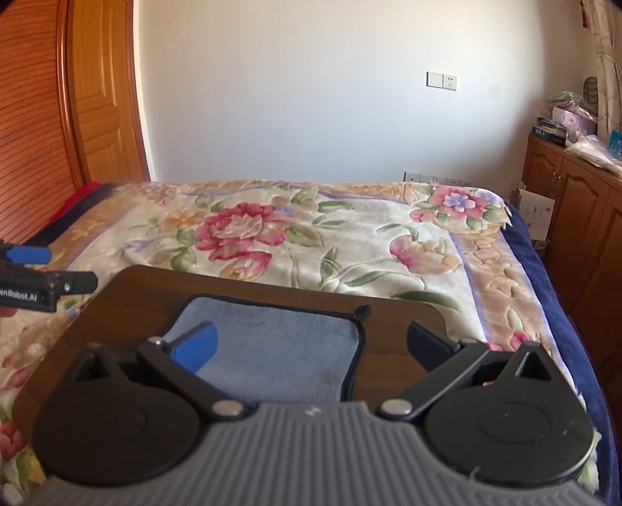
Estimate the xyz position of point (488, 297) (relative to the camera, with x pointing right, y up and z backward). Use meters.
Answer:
(0.338, -0.082, -0.477)

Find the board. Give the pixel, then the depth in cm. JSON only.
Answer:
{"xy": [396, 311], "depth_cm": 45.3}

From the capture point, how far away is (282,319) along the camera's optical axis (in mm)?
433

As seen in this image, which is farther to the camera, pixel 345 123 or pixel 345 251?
pixel 345 123

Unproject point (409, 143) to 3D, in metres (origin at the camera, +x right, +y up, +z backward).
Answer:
(0.538, 0.620, -1.450)

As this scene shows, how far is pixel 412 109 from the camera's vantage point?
1.349 meters

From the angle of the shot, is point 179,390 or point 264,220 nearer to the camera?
point 179,390

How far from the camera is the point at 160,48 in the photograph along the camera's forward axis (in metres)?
1.332

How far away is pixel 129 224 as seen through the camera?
75.0cm

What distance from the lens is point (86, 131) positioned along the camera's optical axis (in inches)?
45.17

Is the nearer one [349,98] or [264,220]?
[264,220]

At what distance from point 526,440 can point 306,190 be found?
889mm

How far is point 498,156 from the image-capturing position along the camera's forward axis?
53.20 inches

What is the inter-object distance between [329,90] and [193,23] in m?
1.009

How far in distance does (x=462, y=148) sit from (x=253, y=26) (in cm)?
138.1

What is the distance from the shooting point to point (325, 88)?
54.48 inches

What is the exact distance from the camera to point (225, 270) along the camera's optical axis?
0.587m

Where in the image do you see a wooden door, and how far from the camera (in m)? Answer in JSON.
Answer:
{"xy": [101, 90], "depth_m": 1.175}

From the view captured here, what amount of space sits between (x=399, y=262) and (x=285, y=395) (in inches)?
14.92
